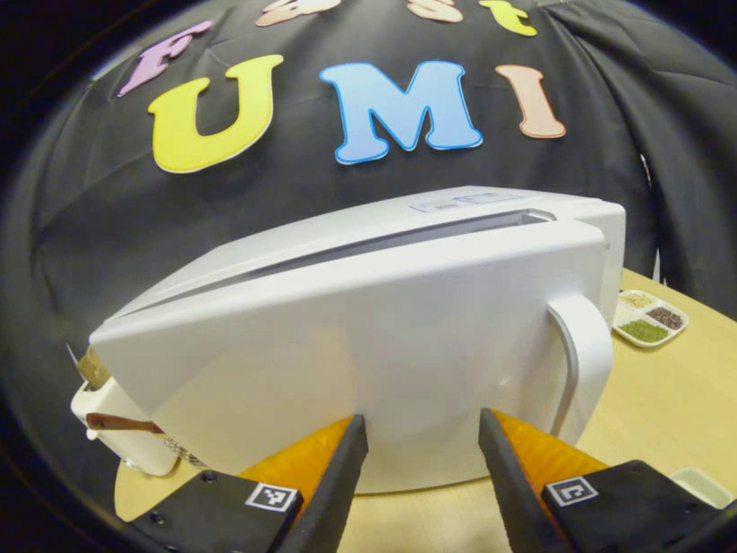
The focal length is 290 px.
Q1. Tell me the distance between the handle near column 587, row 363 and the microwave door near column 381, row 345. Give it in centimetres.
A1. Approximately 9.7 centimeters

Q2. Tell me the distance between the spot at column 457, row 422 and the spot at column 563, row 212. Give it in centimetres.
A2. Approximately 17.0 centimeters

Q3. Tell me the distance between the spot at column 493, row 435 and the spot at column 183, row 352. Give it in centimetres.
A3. Approximately 16.9 centimeters

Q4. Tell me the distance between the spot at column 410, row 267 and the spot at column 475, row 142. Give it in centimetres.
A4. Approximately 71.4 centimeters

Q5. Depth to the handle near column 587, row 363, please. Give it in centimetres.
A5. Approximately 9.5 centimeters

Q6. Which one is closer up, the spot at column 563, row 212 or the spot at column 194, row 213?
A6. The spot at column 563, row 212

